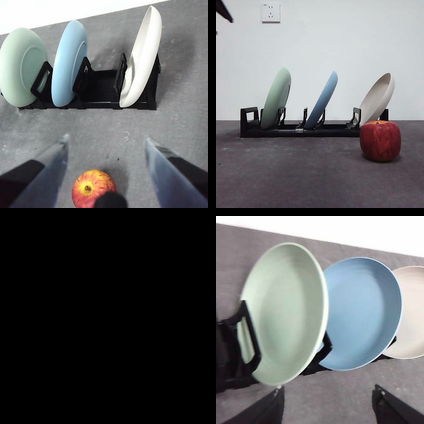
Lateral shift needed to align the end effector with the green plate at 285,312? The horizontal offset in the image from the tool tip to the green plate at 285,312 is 68 mm to the left.
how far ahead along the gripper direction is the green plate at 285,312 Looking down the gripper's axis, the fingertips are behind the green plate at 285,312 by 254 mm.
